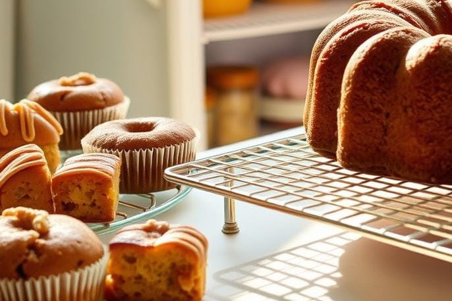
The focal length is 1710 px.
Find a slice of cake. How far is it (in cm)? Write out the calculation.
Location: (157, 265)
Edge pixels: (108, 271), (205, 259)
Apparent span = √((205 - 108)² + (271 - 259)²) = 98 px
Actual span ≈ 5.9 cm
Depth = focal length · actual span / apparent span = 1710 · 5.9 / 98 = 102.9 cm
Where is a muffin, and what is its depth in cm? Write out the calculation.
Location: (143, 150)
Edge pixels: (83, 148), (196, 150)
Apparent span = √((196 - 83)² + (150 - 148)²) = 113 px
Actual span ≈ 7.9 cm
Depth = focal length · actual span / apparent span = 1710 · 7.9 / 113 = 119.5 cm
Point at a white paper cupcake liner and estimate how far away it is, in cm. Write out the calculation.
Location: (148, 165)
Edge pixels: (85, 152), (196, 155)
Apparent span = √((196 - 85)² + (155 - 152)²) = 111 px
Actual span ≈ 7.7 cm
Depth = focal length · actual span / apparent span = 1710 · 7.7 / 111 = 118.6 cm
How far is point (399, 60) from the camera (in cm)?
112.9
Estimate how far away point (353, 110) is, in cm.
114.5
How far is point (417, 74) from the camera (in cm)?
110.8
